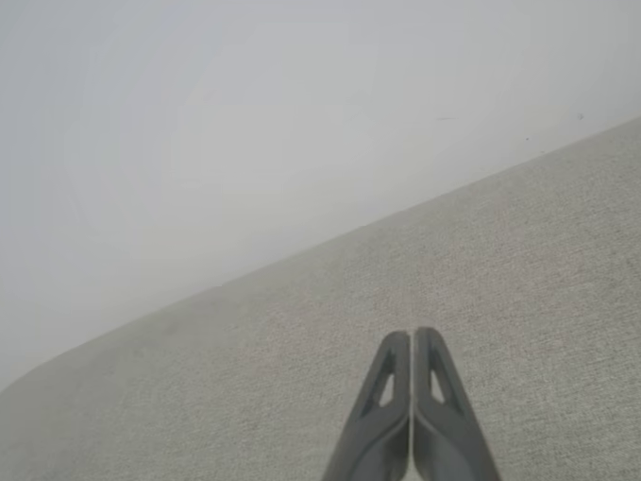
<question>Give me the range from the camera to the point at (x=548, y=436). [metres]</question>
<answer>Maybe 0.182 m.</answer>
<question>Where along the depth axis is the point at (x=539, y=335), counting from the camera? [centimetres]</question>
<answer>Around 22.5 cm.</answer>
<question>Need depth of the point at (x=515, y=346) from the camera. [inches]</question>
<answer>Roughly 9.0 in from the viewpoint.</answer>
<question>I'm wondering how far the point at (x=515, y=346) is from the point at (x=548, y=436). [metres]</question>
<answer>~0.054 m</answer>
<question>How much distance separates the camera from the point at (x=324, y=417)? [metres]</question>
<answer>That's 0.266 m.</answer>
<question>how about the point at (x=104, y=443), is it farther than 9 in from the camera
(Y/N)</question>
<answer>Y</answer>
